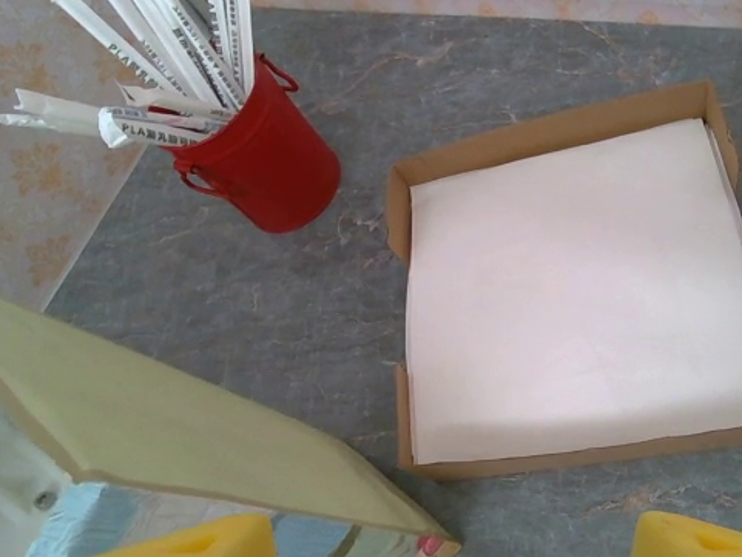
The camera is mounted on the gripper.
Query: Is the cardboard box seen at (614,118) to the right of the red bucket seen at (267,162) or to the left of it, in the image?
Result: right
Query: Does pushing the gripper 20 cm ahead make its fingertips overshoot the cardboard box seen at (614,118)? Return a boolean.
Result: false
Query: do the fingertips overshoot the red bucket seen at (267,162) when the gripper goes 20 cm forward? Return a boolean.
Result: false
